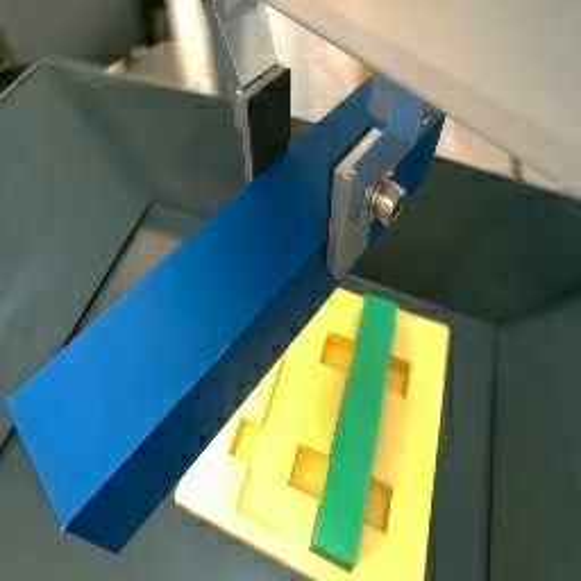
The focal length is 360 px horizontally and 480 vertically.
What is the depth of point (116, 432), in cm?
11.0
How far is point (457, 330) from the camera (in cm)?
46.2
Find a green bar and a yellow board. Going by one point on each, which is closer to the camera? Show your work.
Green bar: at (343, 502), depth ≈ 30.6 cm
Yellow board: at (262, 482), depth ≈ 34.3 cm
Depths: 30.6 < 34.3
Closer to the camera: green bar
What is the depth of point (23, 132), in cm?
47.8
